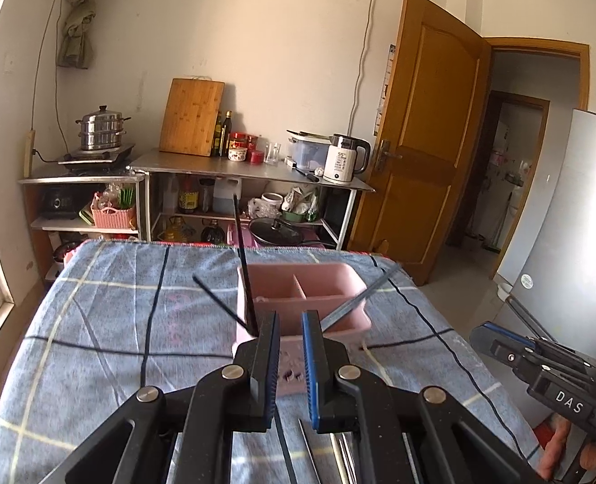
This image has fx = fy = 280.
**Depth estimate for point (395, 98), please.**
1.28m

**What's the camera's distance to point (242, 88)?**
1.40m

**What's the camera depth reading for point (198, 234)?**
1.67m

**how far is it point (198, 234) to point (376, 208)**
1.10m

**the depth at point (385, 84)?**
1.58m

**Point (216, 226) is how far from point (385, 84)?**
1.45m

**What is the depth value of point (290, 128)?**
1.58m

